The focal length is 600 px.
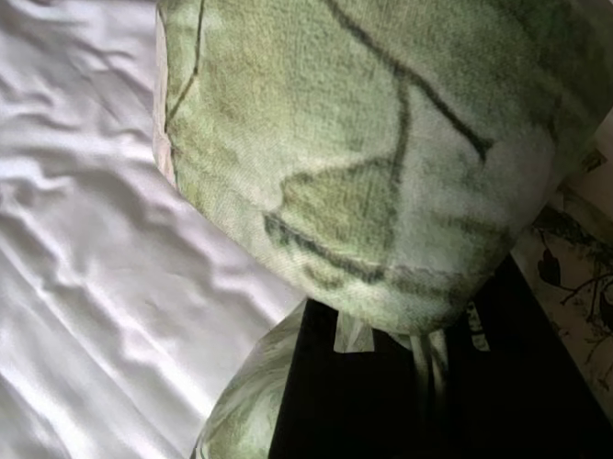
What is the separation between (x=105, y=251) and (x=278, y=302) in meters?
0.108

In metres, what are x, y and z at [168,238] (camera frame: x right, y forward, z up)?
(-0.084, 0.368, -0.005)

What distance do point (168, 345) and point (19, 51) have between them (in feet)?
0.787

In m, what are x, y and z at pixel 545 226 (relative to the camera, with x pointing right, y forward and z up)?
(0.154, 0.379, 0.002)

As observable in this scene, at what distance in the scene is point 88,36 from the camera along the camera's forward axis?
0.433 metres

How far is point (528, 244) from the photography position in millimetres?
371

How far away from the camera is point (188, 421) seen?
328 mm

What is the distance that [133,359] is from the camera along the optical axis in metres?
0.341

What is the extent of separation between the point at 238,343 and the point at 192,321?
30 mm

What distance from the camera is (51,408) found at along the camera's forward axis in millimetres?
334

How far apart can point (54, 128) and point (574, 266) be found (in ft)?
1.141

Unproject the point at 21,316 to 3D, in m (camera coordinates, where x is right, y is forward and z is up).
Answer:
(-0.161, 0.349, -0.048)

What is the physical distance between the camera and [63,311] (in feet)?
1.152

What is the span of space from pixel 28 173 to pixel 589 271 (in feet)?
1.181

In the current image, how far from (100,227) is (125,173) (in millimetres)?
39

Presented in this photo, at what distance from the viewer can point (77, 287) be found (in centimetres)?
35.7

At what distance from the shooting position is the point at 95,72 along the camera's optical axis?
1.371ft

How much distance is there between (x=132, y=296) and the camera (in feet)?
1.161
